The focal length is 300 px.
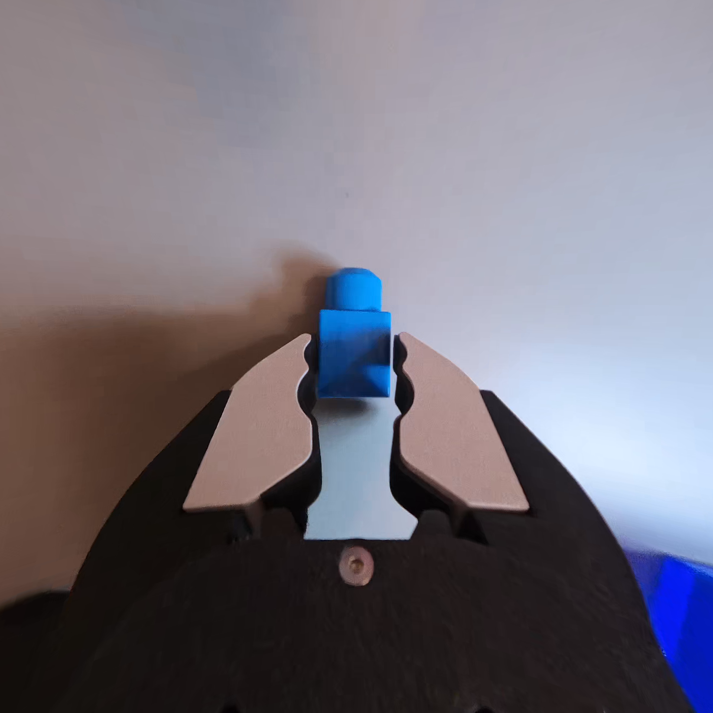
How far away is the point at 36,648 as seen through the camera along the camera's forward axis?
13.2cm

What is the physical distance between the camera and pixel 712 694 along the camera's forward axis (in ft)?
0.45

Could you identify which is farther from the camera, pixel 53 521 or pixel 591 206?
pixel 591 206

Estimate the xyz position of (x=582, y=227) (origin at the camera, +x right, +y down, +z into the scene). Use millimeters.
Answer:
(129, -74, 171)

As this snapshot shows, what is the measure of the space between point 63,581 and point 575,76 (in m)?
0.38

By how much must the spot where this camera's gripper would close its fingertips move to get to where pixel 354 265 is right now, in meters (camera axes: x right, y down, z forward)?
(-0.001, -0.040, 0.015)

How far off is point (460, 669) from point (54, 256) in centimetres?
21.1

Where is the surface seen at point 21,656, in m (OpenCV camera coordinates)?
(-0.147, 0.132, 0.131)

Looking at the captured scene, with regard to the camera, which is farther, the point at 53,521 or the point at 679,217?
the point at 679,217

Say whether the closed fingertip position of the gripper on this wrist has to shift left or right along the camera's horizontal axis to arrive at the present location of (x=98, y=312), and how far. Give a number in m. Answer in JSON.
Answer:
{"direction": "left", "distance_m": 0.127}

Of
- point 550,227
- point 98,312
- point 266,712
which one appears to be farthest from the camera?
point 550,227

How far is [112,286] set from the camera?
148 mm

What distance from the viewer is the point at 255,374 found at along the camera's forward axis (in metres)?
0.10

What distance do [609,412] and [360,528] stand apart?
0.524 feet

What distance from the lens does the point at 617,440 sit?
0.581ft

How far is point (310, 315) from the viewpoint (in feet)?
0.52

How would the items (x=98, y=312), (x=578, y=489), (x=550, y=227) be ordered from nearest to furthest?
(x=578, y=489)
(x=98, y=312)
(x=550, y=227)

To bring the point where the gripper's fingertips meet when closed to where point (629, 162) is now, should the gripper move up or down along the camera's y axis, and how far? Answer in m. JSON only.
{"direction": "up", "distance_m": 0.103}

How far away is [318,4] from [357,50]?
0.03m

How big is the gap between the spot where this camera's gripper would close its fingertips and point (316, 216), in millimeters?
69

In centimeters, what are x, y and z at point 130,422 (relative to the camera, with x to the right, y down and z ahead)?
(-11.4, 3.3, 15.0)

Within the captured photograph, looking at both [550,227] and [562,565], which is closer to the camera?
[562,565]

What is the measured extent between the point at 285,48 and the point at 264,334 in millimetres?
147

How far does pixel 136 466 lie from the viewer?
151 millimetres

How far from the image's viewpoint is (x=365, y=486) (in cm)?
16.3

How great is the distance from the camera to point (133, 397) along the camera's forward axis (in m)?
0.15
